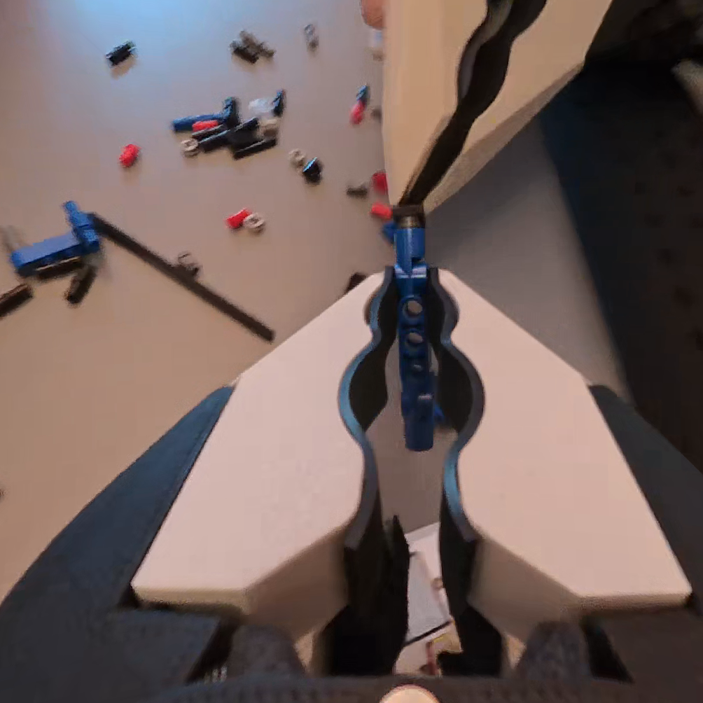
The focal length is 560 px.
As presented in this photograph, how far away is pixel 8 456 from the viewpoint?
0.19 metres

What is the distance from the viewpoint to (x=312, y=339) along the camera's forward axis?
107mm

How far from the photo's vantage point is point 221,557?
0.07m

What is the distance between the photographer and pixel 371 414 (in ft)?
0.36

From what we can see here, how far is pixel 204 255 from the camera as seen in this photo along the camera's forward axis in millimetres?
240

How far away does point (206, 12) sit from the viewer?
1.093ft

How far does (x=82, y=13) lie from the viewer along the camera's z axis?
0.32m

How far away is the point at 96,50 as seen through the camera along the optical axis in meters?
0.30

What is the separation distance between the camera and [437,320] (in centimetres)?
12.0

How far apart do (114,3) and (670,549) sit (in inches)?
15.05

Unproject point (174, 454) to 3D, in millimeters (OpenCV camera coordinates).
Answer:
(-24, 15, 85)

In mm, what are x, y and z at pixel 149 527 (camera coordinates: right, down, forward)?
(-24, 22, 75)

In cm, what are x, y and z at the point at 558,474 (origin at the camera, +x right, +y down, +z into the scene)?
(2.9, 1.7, 7.6)
